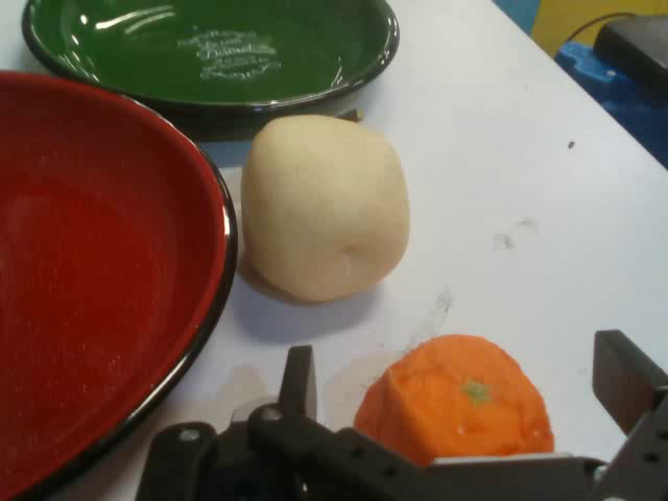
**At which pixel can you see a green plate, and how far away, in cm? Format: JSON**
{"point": [208, 51], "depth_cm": 41}

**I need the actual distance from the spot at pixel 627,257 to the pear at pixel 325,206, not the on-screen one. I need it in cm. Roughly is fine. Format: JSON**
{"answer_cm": 17}

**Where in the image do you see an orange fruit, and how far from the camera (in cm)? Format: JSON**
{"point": [459, 407], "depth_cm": 19}

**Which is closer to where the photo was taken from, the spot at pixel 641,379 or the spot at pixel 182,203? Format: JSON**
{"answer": "spot at pixel 641,379"}

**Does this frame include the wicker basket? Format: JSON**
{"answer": false}

